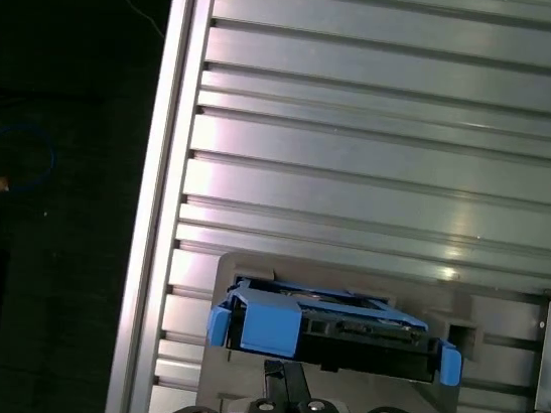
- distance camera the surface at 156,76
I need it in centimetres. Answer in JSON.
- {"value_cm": 118.0}
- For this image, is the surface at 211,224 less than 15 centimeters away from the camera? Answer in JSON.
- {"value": false}
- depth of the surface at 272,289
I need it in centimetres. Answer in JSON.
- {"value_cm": 29.4}
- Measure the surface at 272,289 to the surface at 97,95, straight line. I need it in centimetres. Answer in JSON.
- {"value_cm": 110.2}
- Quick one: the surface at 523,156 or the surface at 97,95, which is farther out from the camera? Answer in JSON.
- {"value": "surface at 97,95"}
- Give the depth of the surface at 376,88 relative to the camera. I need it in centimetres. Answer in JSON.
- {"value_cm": 35.8}
